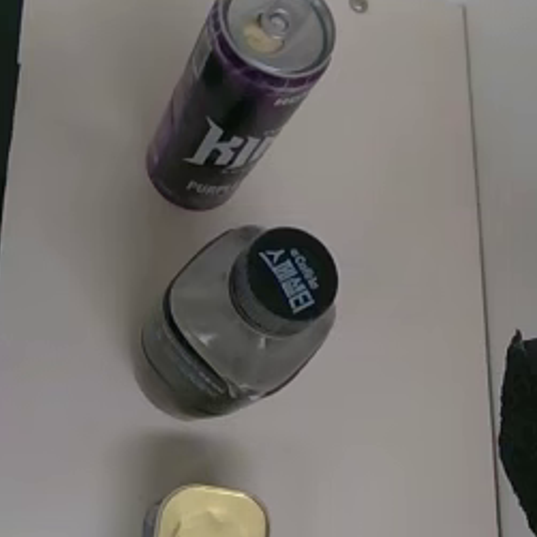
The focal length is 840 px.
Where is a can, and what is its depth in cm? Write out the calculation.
Location: (266, 39)
Edges: (191, 58), (283, 124)
Span in pixels = √((283 − 191)² + (124 − 58)²) = 113 px
Real span ≈ 5.2 cm
Depth = focal length × real span / span in pixels = 840 × 5.2 / 113 = 38.7 cm
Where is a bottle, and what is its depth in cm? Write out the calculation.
Location: (242, 317)
Edges: (183, 267), (292, 376)
Span in pixels = √((292 − 183)² + (376 − 267)²) = 154 px
Real span ≈ 6.4 cm
Depth = focal length × real span / span in pixels = 840 × 6.4 / 154 = 34.9 cm
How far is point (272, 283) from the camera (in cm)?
31.8
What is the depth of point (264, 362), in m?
0.342
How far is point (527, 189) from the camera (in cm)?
52.1
